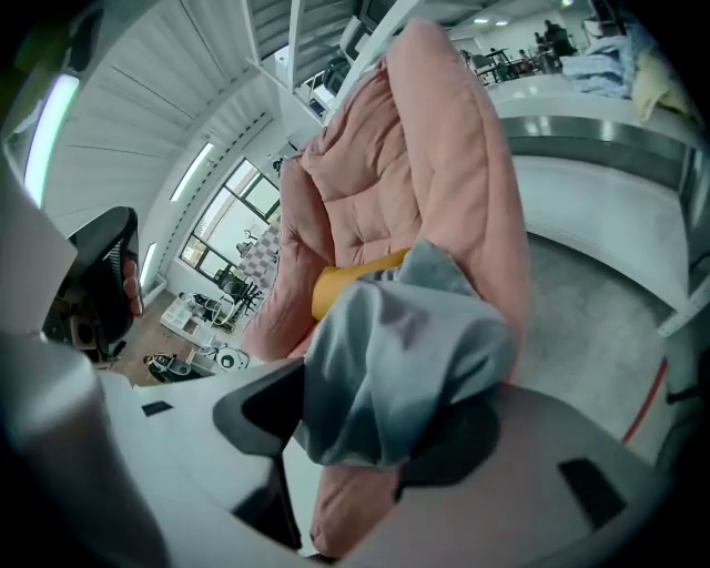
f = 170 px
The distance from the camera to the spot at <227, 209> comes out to 356 cm.
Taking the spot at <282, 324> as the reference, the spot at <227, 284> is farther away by 260 cm.
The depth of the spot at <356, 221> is 45 cm.
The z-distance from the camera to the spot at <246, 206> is 373 cm.
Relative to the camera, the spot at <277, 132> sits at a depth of 288 cm.
